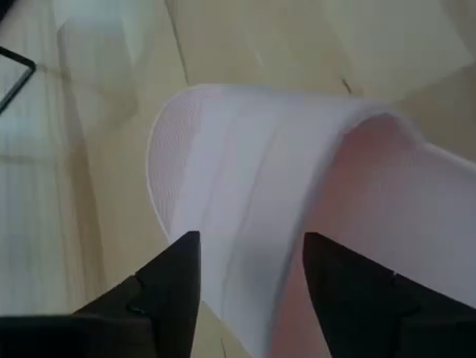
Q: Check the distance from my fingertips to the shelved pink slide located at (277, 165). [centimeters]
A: 2.8 centimeters
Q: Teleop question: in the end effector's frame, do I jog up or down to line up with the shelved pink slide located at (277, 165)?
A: up
